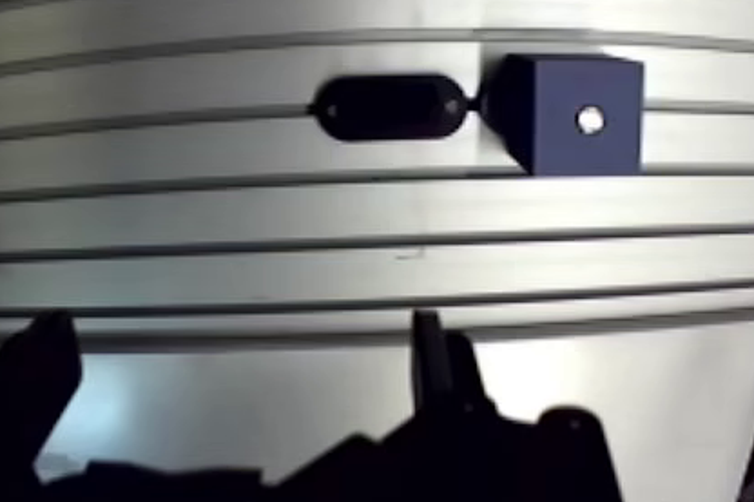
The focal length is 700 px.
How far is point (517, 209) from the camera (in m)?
0.508
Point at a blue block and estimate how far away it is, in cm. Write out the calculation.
Position in the image: (555, 95)
Endpoints: (561, 175), (563, 57)
Apparent size = √((563 − 561)² + (175 − 57)²) = 118 px
Actual size ≈ 7.4 cm
Distance from the camera = focal length × actual size / apparent size = 700 × 7.4 / 118 = 43.9 cm
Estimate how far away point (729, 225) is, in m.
0.520
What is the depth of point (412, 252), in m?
0.518
